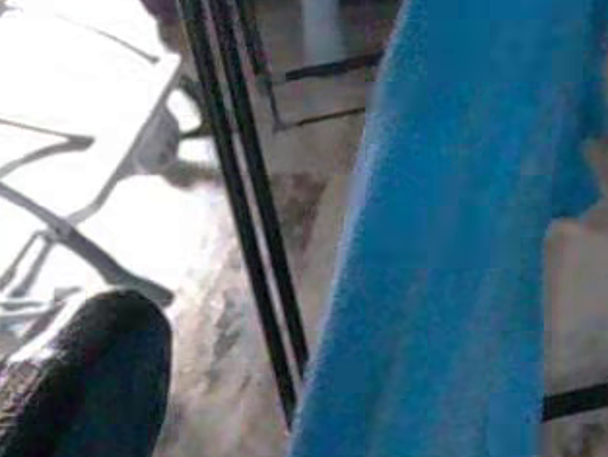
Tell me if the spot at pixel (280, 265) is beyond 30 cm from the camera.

Yes

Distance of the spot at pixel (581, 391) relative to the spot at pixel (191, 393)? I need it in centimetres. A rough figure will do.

44

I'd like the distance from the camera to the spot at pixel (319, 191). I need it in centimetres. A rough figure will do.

117

